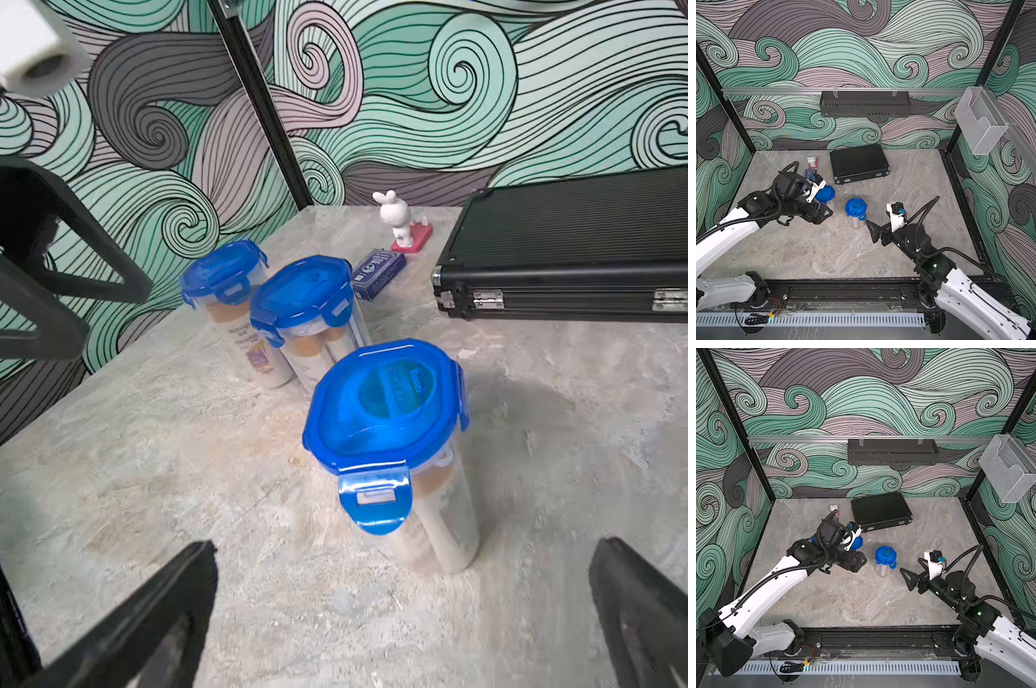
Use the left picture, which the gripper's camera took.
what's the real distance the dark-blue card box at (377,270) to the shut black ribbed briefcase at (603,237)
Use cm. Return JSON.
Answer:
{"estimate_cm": 28.8}
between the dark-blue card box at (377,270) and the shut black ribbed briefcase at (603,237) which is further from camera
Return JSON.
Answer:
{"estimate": "dark-blue card box"}
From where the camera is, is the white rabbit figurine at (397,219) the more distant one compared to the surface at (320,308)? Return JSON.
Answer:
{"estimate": true}
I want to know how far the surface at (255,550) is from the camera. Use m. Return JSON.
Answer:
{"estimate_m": 0.335}
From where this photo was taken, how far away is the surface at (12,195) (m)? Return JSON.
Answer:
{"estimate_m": 0.240}
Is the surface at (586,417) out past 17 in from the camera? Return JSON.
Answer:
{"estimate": false}
